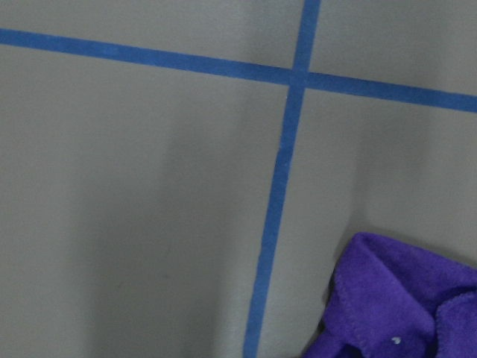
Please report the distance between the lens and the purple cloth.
19.9 cm

